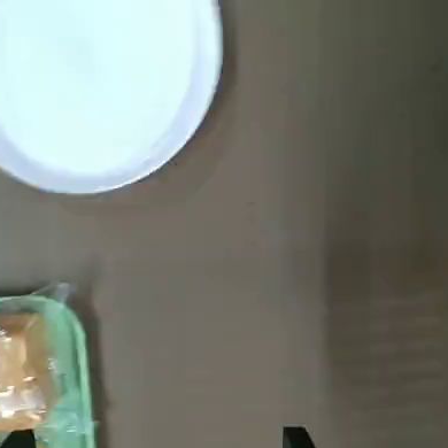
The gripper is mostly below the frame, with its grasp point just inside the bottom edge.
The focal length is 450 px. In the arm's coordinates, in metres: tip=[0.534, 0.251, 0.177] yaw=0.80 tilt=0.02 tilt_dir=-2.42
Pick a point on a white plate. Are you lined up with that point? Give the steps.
White plate: at (77, 94)
Where the gripper would land: (181, 325)
Gap right in the image: about -0.068 m
Gap up in the image: about 0.162 m
Image right, in the arm's axes = (cos(yaw), sin(yaw)) = (cos(0.80), sin(0.80)) = (0.697, 0.717)
Image up, in the arm's axes = (-sin(yaw), cos(yaw)) = (-0.717, 0.697)
Move = gap right * image right + gap up * image up = -0.068 * (0.697, 0.717) + 0.162 * (-0.717, 0.697) = (-0.164, 0.064) m
New position = tip + move = (0.534, 0.251) + (-0.164, 0.064) = (0.370, 0.315) m
Length of the move = sqrt((-0.164)^2 + 0.064^2) = 0.176 m
Lined up (within 0.02 m)? 0.176 >= 0.02, so no
